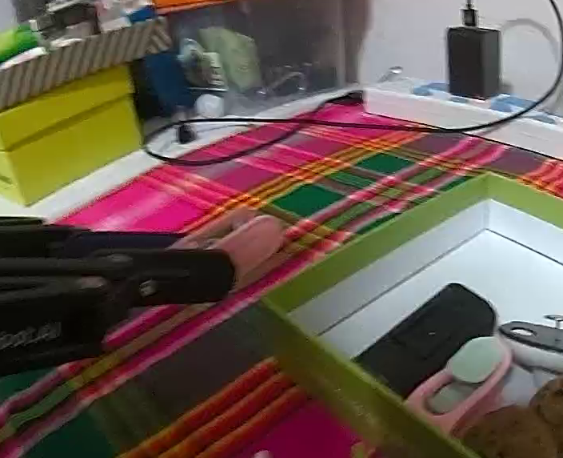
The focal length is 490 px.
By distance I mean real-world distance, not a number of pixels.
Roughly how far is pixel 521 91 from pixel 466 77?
0.349 feet

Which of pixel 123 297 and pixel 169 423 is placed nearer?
pixel 123 297

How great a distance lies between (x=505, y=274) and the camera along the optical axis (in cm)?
22.0

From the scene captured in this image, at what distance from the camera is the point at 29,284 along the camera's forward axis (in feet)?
0.347

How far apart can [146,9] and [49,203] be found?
0.908 feet

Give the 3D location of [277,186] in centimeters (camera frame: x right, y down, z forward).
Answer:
(-0.3, -3.0, 34.6)

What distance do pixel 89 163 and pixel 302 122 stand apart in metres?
0.214

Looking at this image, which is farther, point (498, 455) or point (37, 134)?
point (37, 134)

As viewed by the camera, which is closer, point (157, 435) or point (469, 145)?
point (157, 435)

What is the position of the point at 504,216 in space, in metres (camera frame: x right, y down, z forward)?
(0.116, -0.011, 0.242)

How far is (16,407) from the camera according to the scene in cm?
19.5

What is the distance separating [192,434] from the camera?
0.167m

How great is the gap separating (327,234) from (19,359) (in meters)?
0.201

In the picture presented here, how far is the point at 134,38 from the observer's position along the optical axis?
0.455m

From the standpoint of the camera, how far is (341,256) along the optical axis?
195 mm

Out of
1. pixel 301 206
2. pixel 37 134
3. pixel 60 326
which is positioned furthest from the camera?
pixel 37 134

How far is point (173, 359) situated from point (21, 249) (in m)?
0.083

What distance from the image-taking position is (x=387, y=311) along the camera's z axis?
20.8 centimetres

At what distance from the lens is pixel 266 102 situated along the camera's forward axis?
21.96 inches

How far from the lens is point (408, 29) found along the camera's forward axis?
55.6 cm

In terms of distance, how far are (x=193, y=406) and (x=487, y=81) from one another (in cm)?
37.8

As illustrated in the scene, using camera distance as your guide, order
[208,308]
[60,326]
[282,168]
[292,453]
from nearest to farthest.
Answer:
[60,326]
[292,453]
[208,308]
[282,168]

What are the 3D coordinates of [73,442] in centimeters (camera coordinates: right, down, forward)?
(-8.5, 8.0, 17.2)
